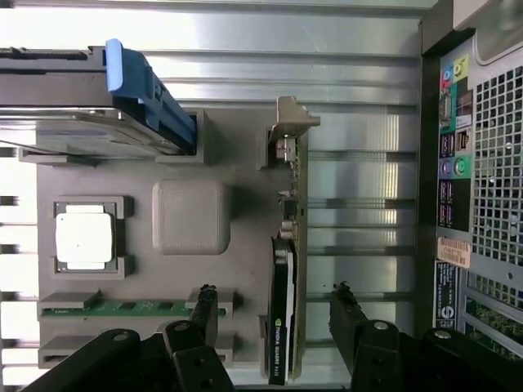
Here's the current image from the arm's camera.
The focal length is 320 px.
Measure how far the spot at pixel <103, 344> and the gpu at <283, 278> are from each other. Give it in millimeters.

114 mm.

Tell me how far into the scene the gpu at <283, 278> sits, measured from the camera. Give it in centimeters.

18.7 cm.

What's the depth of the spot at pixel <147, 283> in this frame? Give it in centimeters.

26.0 cm.

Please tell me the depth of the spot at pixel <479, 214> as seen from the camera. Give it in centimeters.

20.6 cm.

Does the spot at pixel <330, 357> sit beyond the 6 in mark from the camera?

Yes.

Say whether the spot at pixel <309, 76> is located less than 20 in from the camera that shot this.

Yes.

